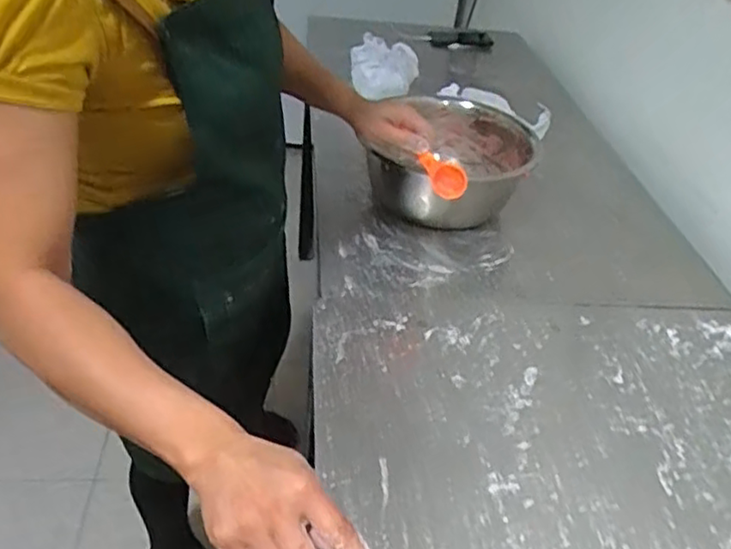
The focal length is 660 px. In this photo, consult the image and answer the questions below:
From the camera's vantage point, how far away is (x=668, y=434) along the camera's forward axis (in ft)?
2.414

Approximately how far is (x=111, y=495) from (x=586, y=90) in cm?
144.2

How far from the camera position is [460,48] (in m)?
1.621

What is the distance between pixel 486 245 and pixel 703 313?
0.312 m

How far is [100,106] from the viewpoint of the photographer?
0.578 m

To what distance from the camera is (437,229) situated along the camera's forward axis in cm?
101.2

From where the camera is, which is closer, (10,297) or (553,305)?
(10,297)

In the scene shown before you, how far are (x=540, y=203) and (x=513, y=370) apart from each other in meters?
0.337

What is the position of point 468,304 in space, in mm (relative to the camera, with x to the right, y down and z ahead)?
(134, 39, 862)

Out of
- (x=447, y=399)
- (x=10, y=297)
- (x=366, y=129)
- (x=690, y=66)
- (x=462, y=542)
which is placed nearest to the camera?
(x=10, y=297)

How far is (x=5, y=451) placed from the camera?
58.89 inches

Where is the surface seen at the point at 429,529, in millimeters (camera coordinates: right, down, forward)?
(59, 236, 609)

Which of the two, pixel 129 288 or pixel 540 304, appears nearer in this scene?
pixel 129 288

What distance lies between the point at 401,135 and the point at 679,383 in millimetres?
451

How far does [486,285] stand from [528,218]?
0.169m

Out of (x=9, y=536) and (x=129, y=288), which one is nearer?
(x=129, y=288)

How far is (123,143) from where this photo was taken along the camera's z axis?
62.6cm

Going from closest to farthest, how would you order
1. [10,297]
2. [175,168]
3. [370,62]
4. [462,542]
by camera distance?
[10,297], [462,542], [175,168], [370,62]

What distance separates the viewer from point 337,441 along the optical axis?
667 millimetres

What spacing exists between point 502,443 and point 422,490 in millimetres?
112

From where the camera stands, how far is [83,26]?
49.7 centimetres

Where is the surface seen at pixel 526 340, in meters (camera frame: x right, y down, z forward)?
(0.203, 0.083, 0.831)

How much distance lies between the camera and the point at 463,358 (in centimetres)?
79.2
